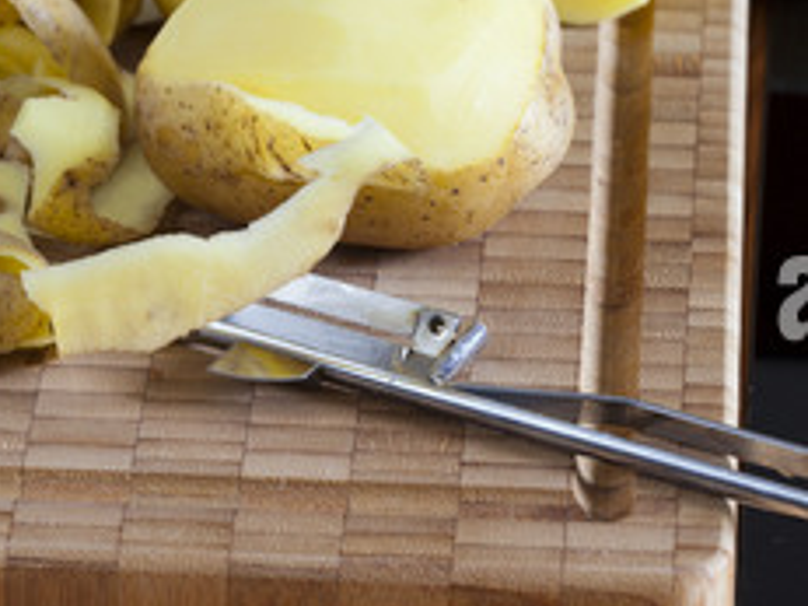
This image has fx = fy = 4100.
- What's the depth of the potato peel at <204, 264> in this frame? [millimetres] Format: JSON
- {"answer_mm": 868}
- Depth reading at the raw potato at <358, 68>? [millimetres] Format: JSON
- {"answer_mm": 905}
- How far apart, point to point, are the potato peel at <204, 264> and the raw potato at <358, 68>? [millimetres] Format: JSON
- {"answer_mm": 64}
